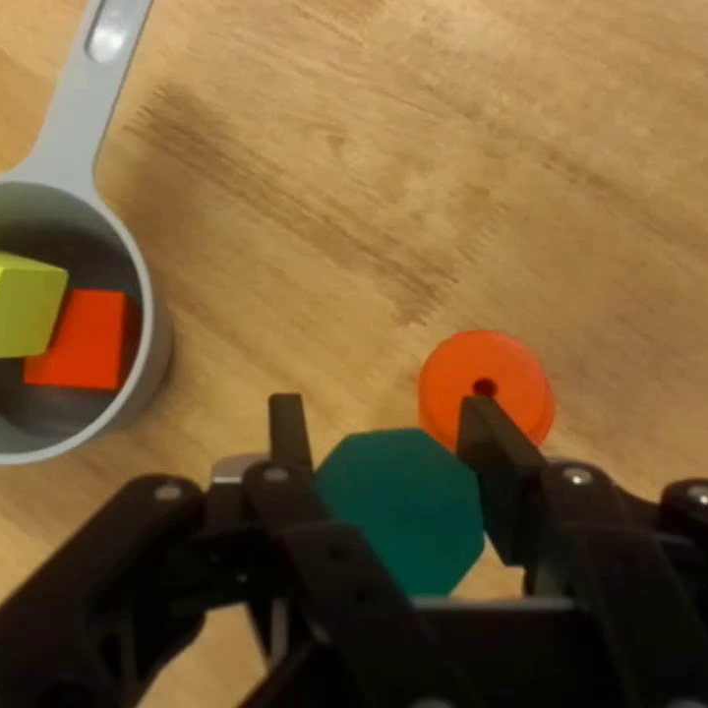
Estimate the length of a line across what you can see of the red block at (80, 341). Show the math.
Actual size ≈ 3.3 cm
Edge pixels: (77, 388), (84, 289)
Size in the image = √((84 − 77)² + (388 − 289)²) = 99 px
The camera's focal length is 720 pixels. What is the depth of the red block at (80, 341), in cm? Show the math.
Depth = focal length × actual size / size in the image = 720 × 3.3 / 99 = 24.0 cm
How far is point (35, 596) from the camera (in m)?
0.094
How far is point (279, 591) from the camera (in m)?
0.102
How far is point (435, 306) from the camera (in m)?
0.259
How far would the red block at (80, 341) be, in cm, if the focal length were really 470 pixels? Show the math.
Depth = focal length × actual size / size in the image = 470 × 3.3 / 99 = 15.7 cm
